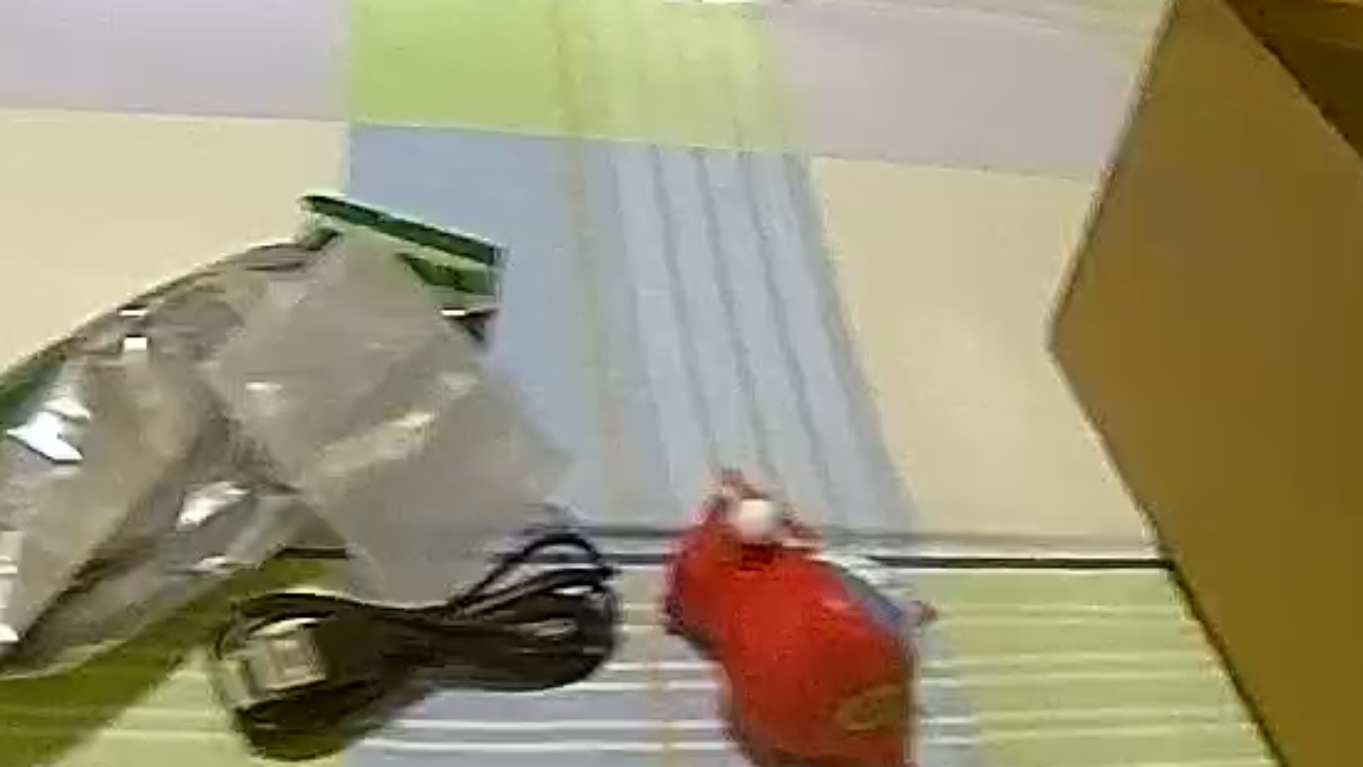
Looking at the small red toy, how wide is it in cm? Format: JSON Answer: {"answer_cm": 4.4}
From end to end, how long is the small red toy in cm? Format: JSON Answer: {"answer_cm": 6.7}
